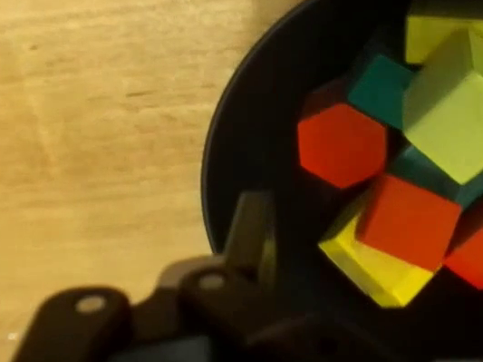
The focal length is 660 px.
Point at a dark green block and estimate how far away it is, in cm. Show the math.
Pixel: (381, 90)
Opposite edges: (369, 115), (399, 64)
Apparent size = sqrt((399 - 369)^2 + (115 - 64)^2) = 59 px
Actual size ≈ 2.3 cm
Distance = focal length * actual size / apparent size = 660 * 2.3 / 59 = 25.7 cm
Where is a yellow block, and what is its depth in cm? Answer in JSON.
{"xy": [442, 26], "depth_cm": 23.2}
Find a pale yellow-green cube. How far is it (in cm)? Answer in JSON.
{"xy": [468, 108], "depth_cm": 21.3}
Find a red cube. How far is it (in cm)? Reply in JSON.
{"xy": [411, 223], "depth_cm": 25.5}
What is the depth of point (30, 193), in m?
0.316
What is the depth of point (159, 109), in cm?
29.7
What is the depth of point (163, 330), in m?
0.110
